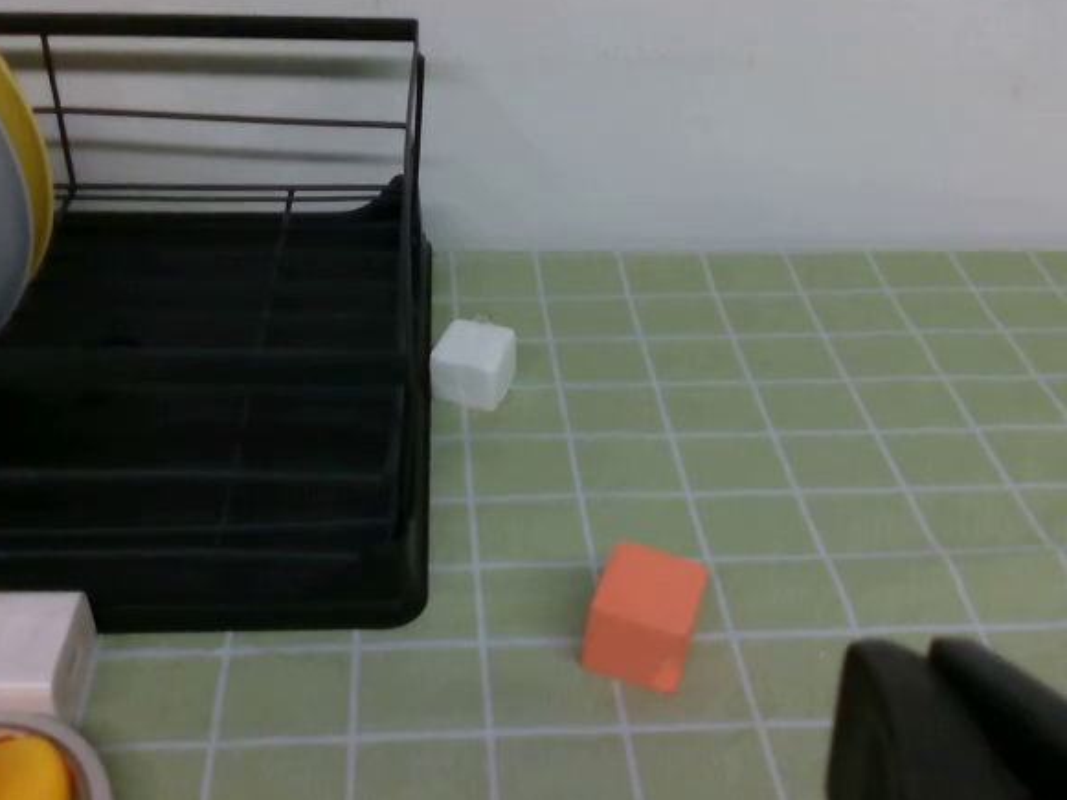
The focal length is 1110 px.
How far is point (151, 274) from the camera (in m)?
0.584
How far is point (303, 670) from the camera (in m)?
0.419
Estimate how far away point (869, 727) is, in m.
0.106
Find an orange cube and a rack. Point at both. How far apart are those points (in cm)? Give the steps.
Orange cube: at (645, 615), depth ≈ 40.4 cm
Rack: at (224, 33), depth ≈ 57.2 cm
Offset in the image plane ≈ 32.9 cm
Depth offset = 57.2 - 40.4 = 16.8 cm
Straight-line distance = √(offset in the image plane² + depth offset²) = √(32.9² + 16.8²) = 36.9 cm
